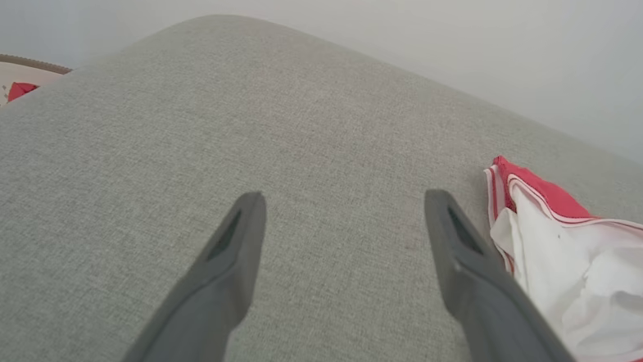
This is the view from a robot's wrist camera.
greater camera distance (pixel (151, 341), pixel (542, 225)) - Pixel (542, 225).
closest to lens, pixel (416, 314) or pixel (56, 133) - Pixel (416, 314).
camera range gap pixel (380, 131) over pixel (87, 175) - 0.079 meters.
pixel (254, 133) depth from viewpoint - 0.310 meters.
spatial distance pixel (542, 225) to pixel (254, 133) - 0.214 meters.
